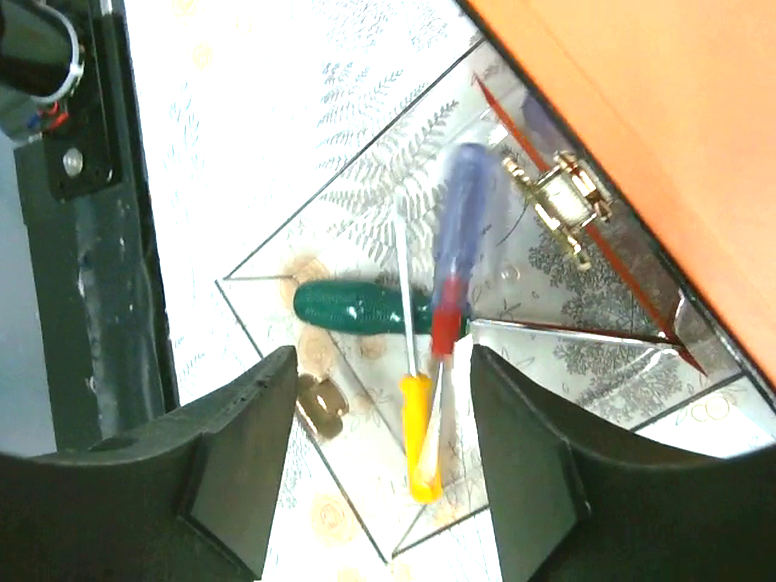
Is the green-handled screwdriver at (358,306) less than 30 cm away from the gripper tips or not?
Yes.
